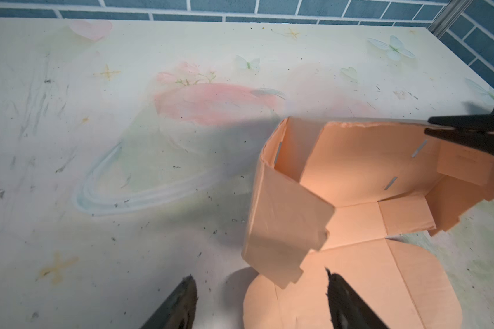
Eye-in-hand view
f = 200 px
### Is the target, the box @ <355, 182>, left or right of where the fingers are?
right

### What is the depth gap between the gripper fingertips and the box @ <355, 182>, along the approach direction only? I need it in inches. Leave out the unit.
4.0

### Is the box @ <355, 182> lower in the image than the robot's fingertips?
no

